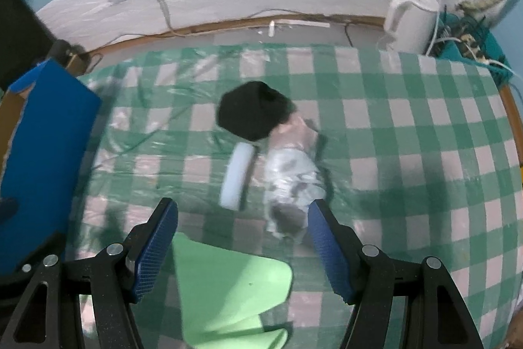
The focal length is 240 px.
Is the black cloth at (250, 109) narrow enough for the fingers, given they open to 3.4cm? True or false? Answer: false
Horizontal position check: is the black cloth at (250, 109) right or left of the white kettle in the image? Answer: left
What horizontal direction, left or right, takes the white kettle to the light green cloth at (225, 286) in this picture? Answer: left
